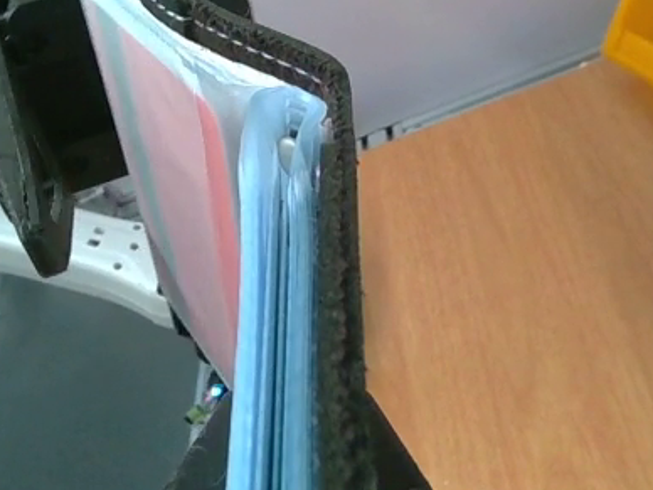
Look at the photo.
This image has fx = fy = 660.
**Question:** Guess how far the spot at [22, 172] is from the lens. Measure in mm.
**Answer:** Roughly 150 mm.

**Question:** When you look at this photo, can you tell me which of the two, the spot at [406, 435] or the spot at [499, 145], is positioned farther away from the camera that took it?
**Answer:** The spot at [499, 145].

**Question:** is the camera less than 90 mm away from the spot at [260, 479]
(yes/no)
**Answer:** yes

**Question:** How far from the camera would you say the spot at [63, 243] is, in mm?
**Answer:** Roughly 164 mm from the viewpoint.

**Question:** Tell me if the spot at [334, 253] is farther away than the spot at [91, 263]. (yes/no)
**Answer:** no

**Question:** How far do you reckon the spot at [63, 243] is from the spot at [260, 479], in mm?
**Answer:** The distance is about 120 mm.

